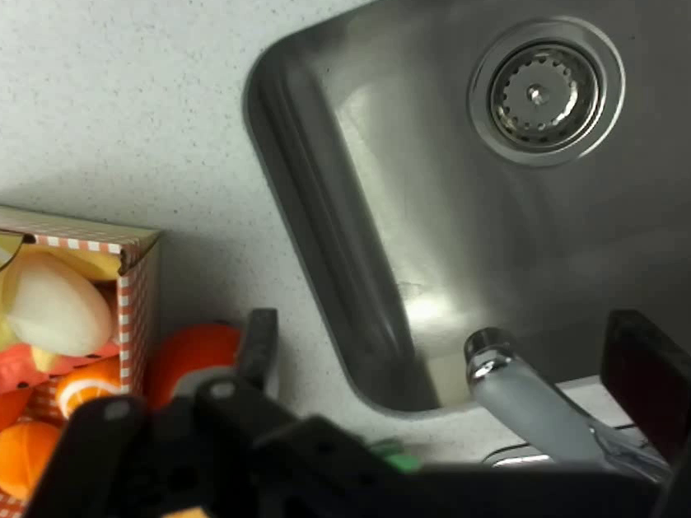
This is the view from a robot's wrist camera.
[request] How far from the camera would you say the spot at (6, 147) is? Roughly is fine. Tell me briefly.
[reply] Approximately 0.38 m.
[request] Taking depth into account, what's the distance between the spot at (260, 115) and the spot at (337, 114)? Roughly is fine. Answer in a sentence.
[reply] They're about 0.10 m apart.
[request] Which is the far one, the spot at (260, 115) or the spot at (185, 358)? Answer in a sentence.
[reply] It would be the spot at (260, 115).
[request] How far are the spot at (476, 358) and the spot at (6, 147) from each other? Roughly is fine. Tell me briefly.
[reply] Estimated: 0.33 m.
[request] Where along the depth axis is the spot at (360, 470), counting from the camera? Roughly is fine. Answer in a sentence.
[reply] That's 0.09 m.
